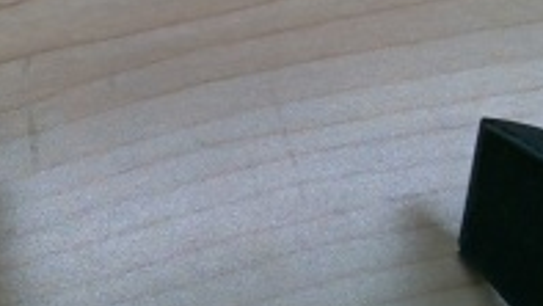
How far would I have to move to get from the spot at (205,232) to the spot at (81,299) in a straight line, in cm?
Straight-line distance, the spot at (205,232) to the spot at (81,299): 2.4cm.
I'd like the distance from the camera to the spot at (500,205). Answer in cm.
The range from the camera to the spot at (500,205) is 9.0cm.
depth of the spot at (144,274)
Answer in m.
The spot at (144,274) appears at a camera distance of 0.099m.
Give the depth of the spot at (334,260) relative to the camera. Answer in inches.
The spot at (334,260) is at a depth of 4.2in.
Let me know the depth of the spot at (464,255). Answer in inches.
Relative to the camera, the spot at (464,255) sits at a depth of 4.3in.
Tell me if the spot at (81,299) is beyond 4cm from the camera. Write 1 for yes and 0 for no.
1
